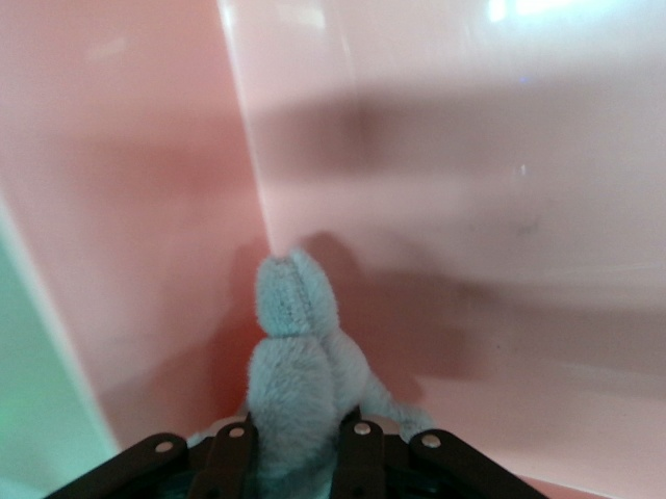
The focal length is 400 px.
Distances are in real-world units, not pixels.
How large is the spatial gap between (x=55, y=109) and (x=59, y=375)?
7.8 centimetres

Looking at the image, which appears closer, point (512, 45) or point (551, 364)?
point (512, 45)

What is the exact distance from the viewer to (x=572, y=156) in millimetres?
132

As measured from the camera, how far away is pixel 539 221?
0.476 feet

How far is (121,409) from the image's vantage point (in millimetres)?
137

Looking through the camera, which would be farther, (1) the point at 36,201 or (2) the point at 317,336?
(2) the point at 317,336

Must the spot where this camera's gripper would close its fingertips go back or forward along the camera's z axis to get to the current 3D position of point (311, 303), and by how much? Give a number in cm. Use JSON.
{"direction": "back", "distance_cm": 1.8}

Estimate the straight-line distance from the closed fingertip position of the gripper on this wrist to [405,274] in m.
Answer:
0.066

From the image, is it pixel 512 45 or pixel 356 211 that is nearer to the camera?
pixel 512 45

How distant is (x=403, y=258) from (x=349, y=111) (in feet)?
0.212

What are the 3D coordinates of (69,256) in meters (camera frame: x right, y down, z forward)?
(-0.079, 0.002, 0.118)

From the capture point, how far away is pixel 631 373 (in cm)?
15.5

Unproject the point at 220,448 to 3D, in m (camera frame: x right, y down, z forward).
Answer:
(-0.031, 0.053, 0.108)

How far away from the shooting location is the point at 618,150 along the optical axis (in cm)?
12.6

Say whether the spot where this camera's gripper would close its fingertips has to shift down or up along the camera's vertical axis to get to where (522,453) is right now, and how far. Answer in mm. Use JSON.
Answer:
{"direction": "down", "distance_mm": 38}

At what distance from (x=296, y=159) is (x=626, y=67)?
0.389ft

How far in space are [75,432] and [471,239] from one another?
0.153 meters

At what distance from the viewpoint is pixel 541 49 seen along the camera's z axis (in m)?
0.124

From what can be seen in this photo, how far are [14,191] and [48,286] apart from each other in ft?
0.090

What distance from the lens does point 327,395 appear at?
0.128m

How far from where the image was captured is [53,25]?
10.9 cm

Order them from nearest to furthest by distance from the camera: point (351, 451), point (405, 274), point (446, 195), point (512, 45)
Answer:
1. point (351, 451)
2. point (512, 45)
3. point (446, 195)
4. point (405, 274)

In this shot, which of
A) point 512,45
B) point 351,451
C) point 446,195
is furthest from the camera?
point 446,195

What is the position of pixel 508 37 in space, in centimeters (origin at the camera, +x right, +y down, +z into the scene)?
(5.4, -6.7, 12.6)

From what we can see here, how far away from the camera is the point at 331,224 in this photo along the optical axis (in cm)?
18.1

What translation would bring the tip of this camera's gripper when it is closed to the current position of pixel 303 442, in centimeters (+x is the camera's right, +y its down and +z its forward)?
(0.1, -0.2, -4.3)

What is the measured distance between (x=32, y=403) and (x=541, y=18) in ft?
0.625
